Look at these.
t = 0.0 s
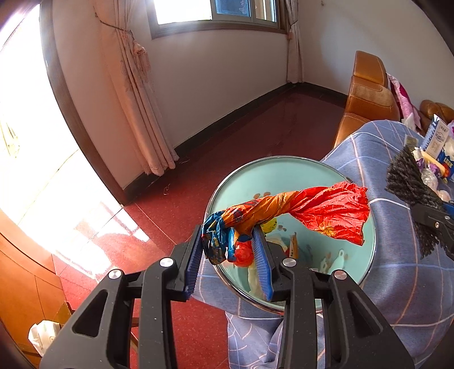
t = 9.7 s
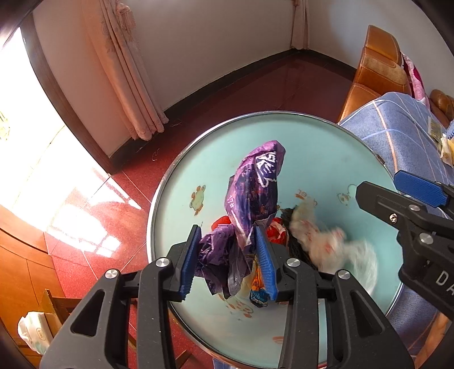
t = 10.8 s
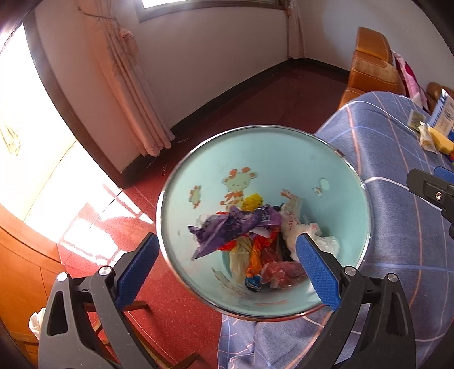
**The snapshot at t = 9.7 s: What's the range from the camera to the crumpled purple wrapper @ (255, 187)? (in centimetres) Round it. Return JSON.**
{"result_cm": 13}

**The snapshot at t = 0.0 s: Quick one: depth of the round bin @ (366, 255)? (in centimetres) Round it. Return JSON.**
{"result_cm": 15}

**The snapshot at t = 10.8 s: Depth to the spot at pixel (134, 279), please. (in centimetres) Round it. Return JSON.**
{"result_cm": 7}

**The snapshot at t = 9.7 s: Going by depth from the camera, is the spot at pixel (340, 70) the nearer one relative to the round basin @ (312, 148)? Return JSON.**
{"result": false}

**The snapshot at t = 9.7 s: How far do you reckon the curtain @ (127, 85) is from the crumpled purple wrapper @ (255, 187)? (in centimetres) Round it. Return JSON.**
{"result_cm": 78}

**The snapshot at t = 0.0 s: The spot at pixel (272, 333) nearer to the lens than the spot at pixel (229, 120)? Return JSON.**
{"result": true}

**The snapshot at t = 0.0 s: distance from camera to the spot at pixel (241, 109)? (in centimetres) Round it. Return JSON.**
{"result_cm": 154}

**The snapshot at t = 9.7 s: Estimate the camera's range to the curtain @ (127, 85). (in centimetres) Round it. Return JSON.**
{"result_cm": 58}

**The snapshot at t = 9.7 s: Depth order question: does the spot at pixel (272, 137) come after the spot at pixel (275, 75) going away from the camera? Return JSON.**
{"result": false}

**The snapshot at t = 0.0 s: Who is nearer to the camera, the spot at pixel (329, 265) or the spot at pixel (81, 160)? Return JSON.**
{"result": "spot at pixel (329, 265)"}

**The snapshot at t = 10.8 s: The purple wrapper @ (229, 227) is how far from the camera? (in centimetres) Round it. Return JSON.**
{"result_cm": 20}

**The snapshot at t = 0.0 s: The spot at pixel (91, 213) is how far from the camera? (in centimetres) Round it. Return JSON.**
{"result_cm": 96}

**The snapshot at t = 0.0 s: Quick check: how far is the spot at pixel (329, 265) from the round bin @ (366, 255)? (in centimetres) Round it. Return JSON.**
{"result_cm": 12}

